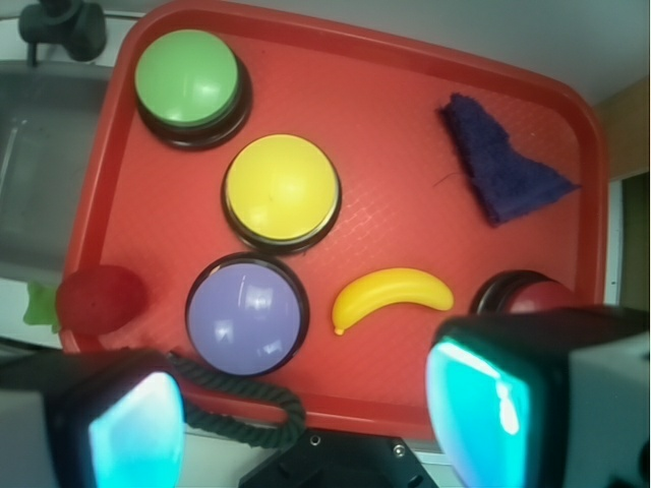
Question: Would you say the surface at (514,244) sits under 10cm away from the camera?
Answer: No

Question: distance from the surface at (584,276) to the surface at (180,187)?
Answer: ~33.1cm

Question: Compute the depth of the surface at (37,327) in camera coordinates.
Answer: ~23.3cm

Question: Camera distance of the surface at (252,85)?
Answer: ~26.0cm

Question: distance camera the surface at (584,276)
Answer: ~26.2cm

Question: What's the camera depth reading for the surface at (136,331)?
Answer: ~23.2cm

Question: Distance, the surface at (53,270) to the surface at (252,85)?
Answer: ~20.7cm

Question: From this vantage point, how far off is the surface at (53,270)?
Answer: ~23.8cm

